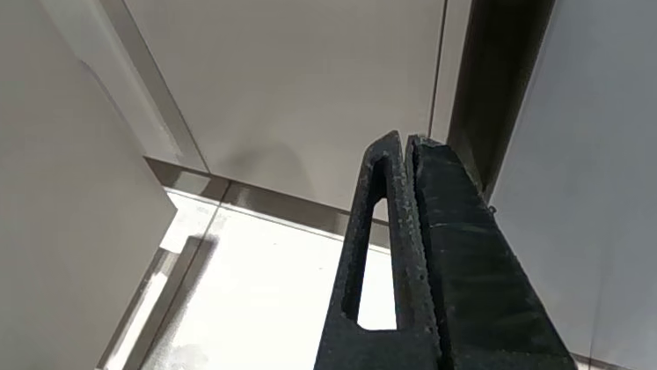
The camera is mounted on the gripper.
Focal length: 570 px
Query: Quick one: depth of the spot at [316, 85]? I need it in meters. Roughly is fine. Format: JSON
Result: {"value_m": 0.56}
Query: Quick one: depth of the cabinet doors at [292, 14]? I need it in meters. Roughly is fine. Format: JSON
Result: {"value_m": 0.49}
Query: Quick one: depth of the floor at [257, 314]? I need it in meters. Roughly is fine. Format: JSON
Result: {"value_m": 0.84}
